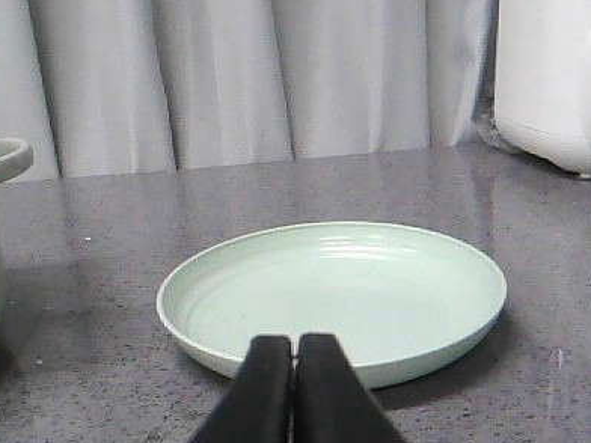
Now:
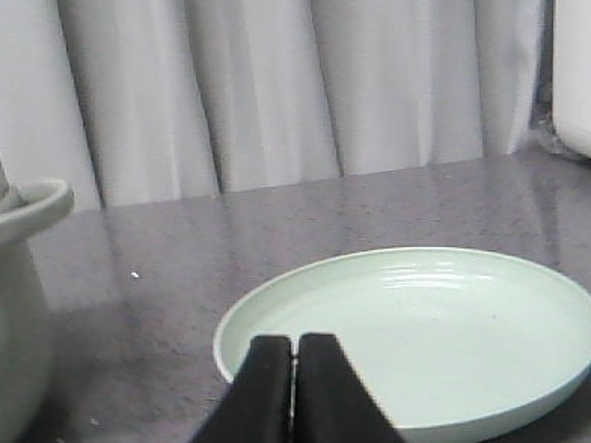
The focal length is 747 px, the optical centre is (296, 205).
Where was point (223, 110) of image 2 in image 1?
[183, 89]
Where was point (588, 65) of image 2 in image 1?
[525, 64]
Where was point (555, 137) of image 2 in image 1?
[495, 131]
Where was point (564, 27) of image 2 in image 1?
[506, 27]
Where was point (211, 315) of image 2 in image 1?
[158, 276]
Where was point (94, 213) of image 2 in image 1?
[51, 182]
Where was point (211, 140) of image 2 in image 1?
[171, 118]
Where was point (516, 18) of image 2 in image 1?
[465, 17]
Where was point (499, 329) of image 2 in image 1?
[417, 295]
